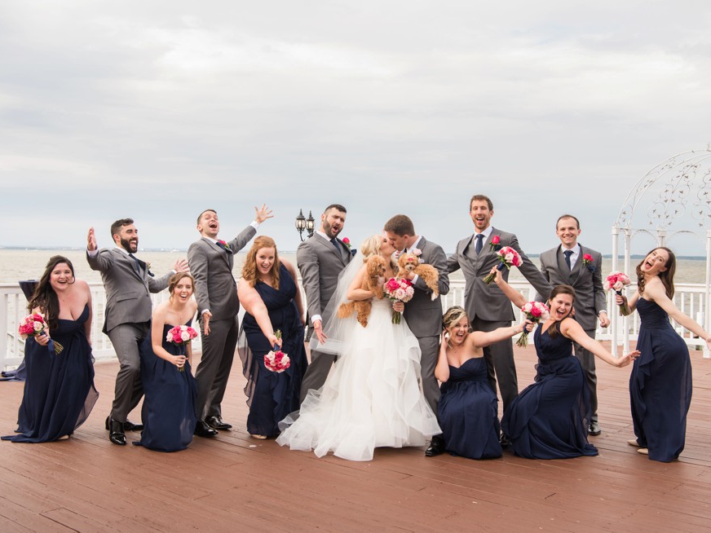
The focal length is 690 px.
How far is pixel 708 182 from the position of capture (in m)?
8.52

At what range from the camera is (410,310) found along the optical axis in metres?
4.60

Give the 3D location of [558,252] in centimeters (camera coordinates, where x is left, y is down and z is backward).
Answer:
(-149, -10, -503)

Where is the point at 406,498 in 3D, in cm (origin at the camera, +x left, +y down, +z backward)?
(-26, 117, -346)

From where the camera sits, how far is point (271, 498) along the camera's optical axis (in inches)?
136

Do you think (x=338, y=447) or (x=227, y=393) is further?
(x=227, y=393)

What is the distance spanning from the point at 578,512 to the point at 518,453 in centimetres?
105

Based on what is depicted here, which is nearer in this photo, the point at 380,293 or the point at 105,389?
the point at 380,293

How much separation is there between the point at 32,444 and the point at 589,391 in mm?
3795

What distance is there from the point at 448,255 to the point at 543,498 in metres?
2.40

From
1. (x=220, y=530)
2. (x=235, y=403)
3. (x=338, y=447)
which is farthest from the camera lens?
(x=235, y=403)

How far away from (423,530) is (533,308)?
1684 mm

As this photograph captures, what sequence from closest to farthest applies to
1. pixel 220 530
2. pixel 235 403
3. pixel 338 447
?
pixel 220 530 < pixel 338 447 < pixel 235 403

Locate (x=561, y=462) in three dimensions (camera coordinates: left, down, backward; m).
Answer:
(-1.25, 1.19, -4.16)

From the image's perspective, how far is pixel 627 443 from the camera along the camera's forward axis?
4.65 meters

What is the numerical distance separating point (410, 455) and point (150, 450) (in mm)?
1678

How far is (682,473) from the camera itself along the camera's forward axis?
395 cm

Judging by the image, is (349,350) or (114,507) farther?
(349,350)

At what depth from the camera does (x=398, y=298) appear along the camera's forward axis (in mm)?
4284

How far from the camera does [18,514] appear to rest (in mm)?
3187

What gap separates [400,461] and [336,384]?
688 millimetres

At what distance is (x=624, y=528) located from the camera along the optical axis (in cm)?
302

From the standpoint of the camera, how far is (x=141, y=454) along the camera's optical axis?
4341 millimetres
